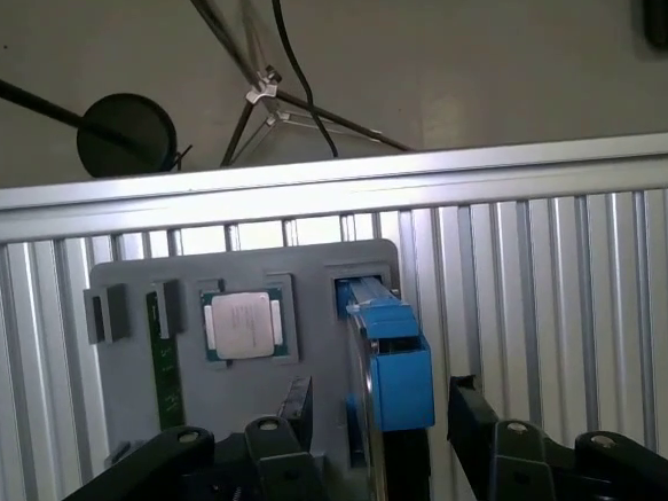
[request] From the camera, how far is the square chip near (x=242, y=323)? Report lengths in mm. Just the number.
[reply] 292
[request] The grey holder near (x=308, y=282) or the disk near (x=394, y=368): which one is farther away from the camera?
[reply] grey holder
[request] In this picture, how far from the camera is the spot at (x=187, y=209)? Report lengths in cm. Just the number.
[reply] 31.1
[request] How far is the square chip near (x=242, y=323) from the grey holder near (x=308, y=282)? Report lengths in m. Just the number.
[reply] 0.050
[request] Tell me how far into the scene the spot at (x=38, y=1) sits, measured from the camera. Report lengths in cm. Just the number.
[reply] 111.1
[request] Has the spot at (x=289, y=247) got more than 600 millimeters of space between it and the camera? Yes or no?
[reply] No.
